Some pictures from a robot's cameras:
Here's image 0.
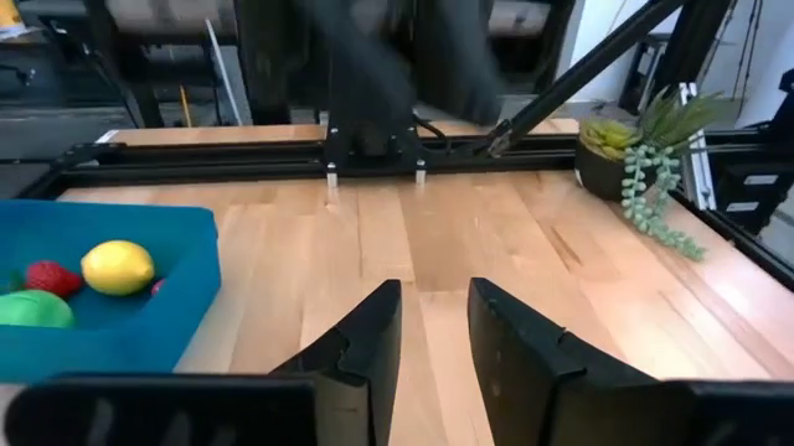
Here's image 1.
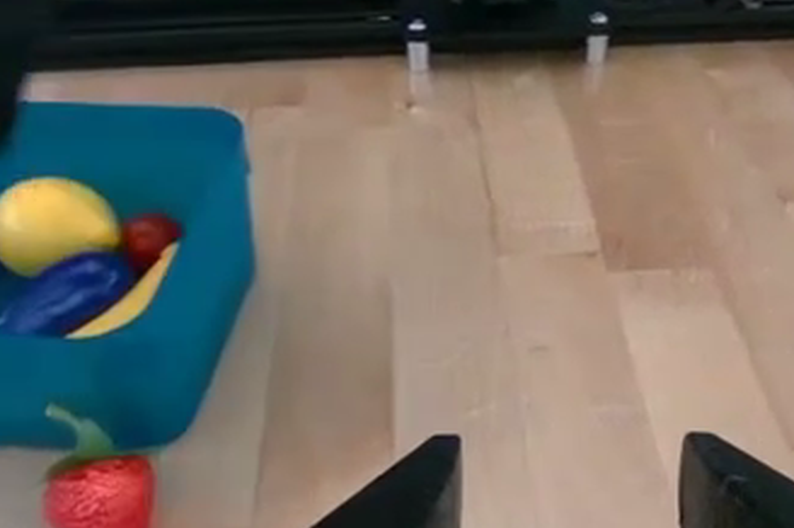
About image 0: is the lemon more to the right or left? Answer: left
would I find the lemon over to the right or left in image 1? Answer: left
